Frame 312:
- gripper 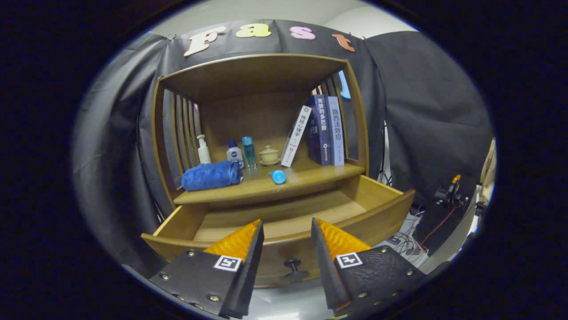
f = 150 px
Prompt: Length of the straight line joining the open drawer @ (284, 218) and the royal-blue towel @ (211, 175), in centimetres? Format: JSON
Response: {"answer_cm": 24.0}

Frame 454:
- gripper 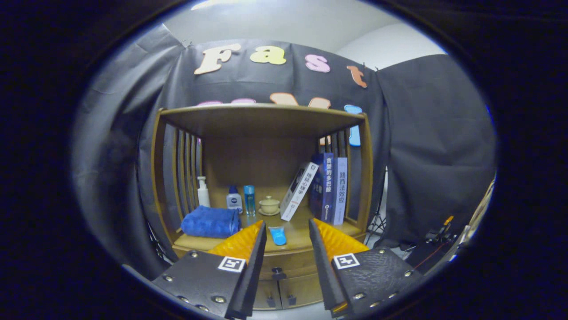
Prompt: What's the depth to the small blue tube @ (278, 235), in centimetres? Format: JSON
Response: {"answer_cm": 32.8}

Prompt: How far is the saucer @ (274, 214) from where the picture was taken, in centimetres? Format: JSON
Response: {"answer_cm": 53.2}

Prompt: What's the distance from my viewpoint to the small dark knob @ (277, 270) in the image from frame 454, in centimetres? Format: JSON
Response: {"answer_cm": 27.9}

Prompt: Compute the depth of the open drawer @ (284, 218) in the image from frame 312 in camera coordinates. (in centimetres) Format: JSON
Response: {"answer_cm": 38.6}

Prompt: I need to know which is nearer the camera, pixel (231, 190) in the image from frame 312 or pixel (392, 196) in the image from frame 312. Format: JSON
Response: {"answer": "pixel (392, 196) in the image from frame 312"}

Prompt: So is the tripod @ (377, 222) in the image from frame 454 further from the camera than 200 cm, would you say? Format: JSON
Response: {"answer": false}

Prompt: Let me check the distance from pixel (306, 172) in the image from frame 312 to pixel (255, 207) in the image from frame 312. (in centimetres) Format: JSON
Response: {"answer_cm": 21.7}

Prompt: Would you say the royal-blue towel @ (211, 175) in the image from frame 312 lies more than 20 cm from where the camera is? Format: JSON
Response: {"answer": true}

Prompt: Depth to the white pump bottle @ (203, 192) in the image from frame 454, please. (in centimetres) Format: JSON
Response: {"answer_cm": 47.8}

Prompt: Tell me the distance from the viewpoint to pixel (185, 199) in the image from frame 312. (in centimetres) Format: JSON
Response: {"answer_cm": 29.0}

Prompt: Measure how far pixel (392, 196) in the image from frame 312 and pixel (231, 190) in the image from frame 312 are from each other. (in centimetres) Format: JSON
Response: {"answer_cm": 38.0}

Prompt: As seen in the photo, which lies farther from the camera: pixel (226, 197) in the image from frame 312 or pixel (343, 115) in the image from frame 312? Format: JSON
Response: {"answer": "pixel (343, 115) in the image from frame 312"}

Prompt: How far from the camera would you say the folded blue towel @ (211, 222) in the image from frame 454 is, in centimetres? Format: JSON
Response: {"answer_cm": 33.3}

